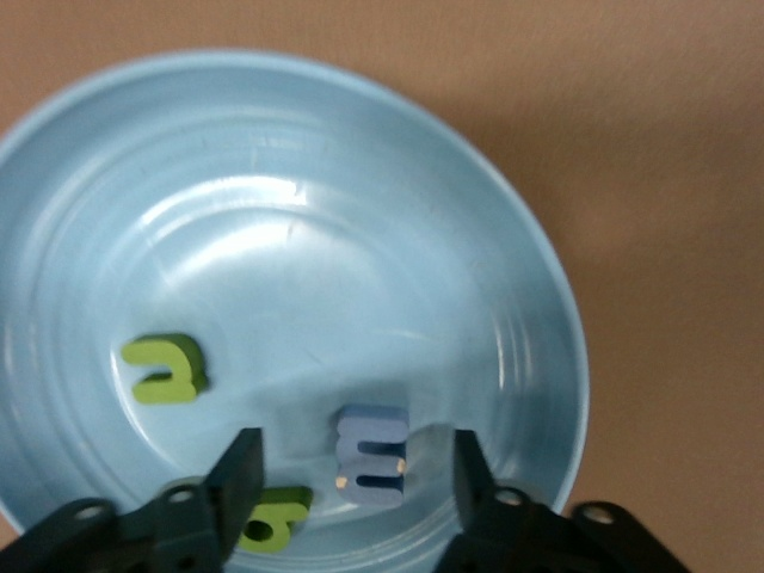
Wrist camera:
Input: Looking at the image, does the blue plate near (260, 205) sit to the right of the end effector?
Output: No
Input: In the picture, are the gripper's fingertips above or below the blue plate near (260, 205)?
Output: Below
